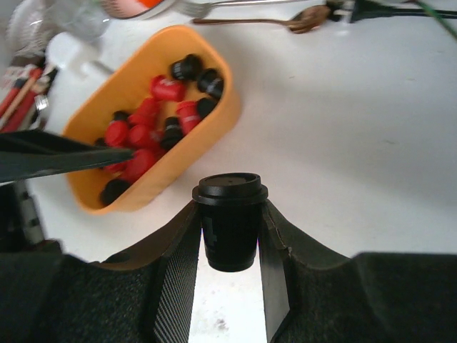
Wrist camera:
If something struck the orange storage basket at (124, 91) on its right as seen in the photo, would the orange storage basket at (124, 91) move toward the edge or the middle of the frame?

the edge

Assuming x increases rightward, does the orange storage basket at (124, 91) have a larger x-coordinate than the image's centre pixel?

no

